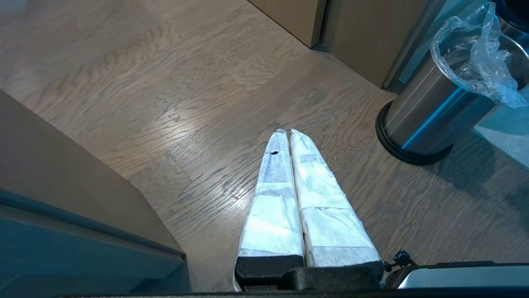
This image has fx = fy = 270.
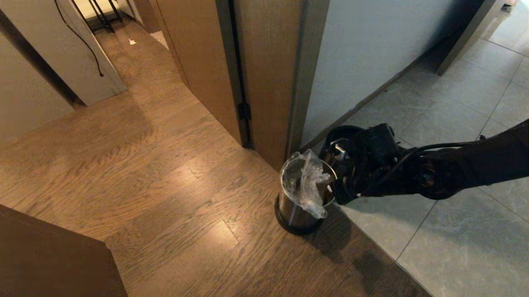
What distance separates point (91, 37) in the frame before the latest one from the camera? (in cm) Roughly 106.6 cm from the viewpoint.
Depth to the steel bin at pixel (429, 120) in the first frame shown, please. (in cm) 66.4 cm or so.
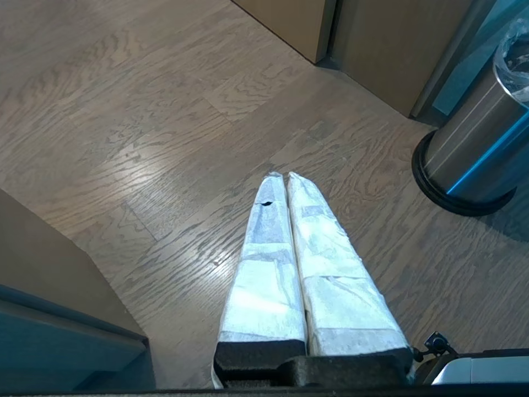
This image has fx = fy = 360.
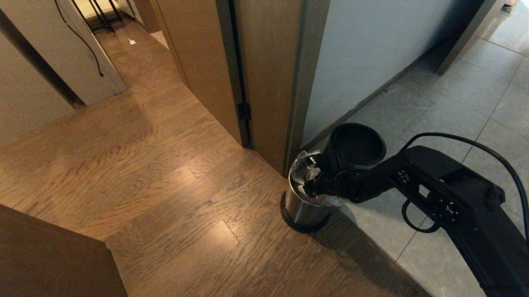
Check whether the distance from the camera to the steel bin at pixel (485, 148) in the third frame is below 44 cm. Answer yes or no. no
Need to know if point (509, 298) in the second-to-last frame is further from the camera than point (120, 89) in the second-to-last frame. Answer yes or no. no
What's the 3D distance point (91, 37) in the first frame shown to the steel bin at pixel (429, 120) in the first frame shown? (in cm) Roughly 124.2 cm.
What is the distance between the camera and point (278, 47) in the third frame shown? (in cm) The camera is 105.6 cm from point (278, 47) in the third frame shown.
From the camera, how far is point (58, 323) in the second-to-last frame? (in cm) Roughly 38.1 cm.
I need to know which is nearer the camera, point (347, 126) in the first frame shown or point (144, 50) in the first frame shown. Pretty sure it's point (347, 126) in the first frame shown.
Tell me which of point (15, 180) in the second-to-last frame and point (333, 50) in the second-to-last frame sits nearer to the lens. That's point (15, 180) in the second-to-last frame.
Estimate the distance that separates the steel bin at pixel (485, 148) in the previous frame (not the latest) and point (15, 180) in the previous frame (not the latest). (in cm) About 102.2 cm, straight-line.
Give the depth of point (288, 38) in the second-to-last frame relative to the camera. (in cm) It's about 104.4 cm away.
